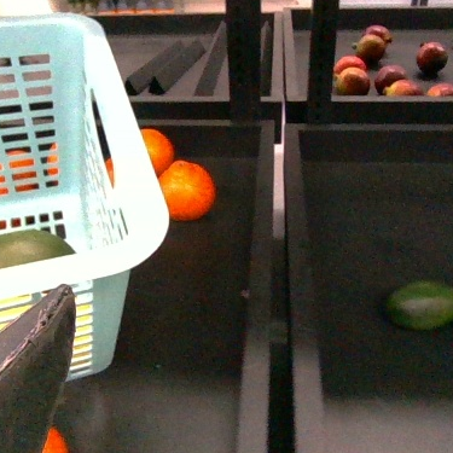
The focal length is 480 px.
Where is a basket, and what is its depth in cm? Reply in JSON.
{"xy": [3, 180], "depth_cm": 48.5}
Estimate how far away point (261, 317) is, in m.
0.476
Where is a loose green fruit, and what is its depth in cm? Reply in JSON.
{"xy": [427, 305], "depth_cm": 55.1}
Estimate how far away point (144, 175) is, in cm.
28.4
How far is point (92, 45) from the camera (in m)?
0.389
